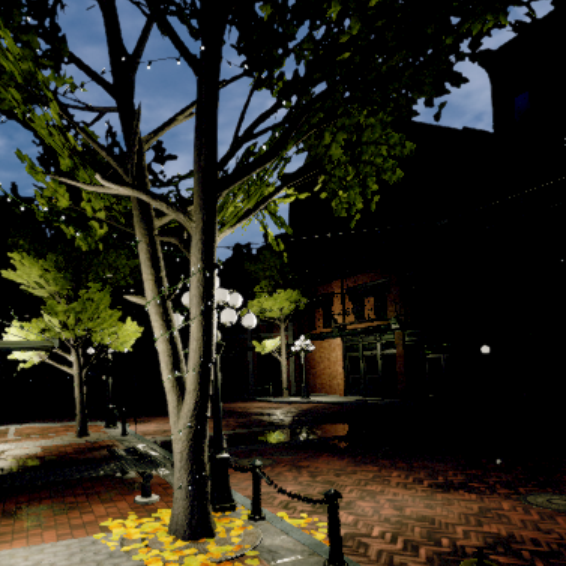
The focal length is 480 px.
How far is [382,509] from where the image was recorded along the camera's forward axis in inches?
298

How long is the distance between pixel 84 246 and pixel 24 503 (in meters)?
4.58

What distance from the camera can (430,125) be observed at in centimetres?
2792

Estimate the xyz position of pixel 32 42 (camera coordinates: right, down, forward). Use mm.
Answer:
(-3307, -3113, 6298)

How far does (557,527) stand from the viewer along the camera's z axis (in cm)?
683

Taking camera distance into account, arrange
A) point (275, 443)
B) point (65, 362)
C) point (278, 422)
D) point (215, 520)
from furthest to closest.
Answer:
point (65, 362), point (278, 422), point (275, 443), point (215, 520)

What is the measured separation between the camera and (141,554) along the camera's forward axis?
17.2 ft

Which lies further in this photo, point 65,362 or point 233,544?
point 65,362

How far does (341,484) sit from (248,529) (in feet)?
11.2

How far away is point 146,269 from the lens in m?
6.81

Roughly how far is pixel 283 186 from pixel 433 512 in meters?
5.40

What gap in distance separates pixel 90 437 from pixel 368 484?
9.65 metres

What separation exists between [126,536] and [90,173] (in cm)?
529

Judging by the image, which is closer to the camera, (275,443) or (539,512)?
(539,512)

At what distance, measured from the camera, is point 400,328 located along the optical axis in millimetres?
24887

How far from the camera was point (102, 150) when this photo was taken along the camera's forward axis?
655 centimetres

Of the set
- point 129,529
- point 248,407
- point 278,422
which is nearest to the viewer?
point 129,529

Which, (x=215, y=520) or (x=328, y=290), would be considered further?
(x=328, y=290)

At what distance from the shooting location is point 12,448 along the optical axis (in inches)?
504

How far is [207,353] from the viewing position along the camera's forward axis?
6059mm

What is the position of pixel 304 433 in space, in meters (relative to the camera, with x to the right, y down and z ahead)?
(0.63, 5.02, 15.69)

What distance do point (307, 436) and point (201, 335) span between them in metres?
10.1

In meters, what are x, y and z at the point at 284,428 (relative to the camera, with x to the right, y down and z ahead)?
(-0.01, 5.24, 16.82)
